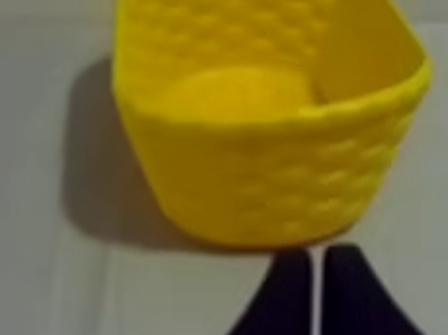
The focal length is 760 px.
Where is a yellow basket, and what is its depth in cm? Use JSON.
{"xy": [272, 63], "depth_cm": 63.8}
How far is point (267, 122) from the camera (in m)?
0.40
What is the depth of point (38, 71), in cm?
63.7
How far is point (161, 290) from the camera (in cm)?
44.9
